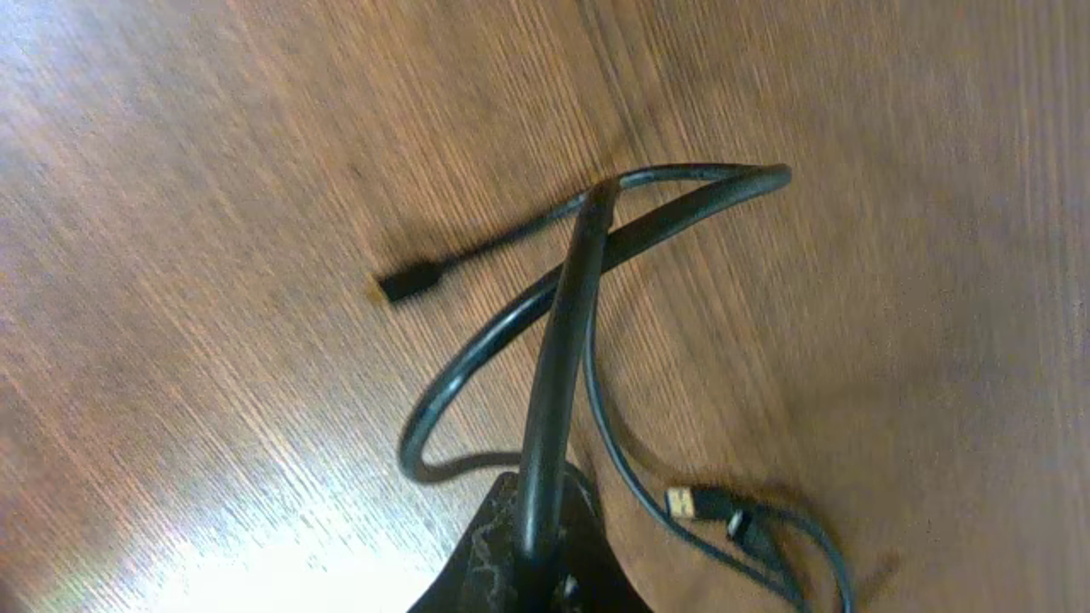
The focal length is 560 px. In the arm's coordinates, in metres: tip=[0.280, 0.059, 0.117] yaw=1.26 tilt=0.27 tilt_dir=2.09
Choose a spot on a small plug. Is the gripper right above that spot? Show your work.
Small plug: pixel (414, 280)
Where the gripper would land: (483, 307)
Offset right in the picture ≈ -0.026 m
Offset up in the picture ≈ 0.012 m
Picture right, in the arm's axes = (cos(yaw), sin(yaw)) = (cos(1.26), sin(1.26)) = (0.306, 0.952)
Picture up, in the arm's axes = (-sin(yaw), cos(yaw)) = (-0.952, 0.306)
Move = offset right * picture right + offset up * picture up = -0.026 * (0.306, 0.952) + 0.012 * (-0.952, 0.306) = (-0.019, -0.021) m
Goal = tip + move = (0.280, 0.059) + (-0.019, -0.021) = (0.261, 0.038) m
Distance to move = sqrt((-0.019)^2 + (-0.021)^2) = 0.028 m
Lined up (within 0.02 m)? 0.028 >= 0.02, so no
